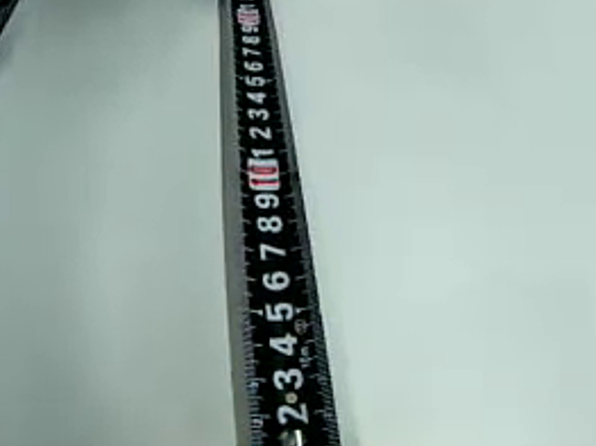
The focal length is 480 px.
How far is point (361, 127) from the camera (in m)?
0.192
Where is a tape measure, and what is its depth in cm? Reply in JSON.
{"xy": [293, 444], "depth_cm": 11.9}
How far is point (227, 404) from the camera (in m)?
0.137
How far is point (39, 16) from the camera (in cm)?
24.9
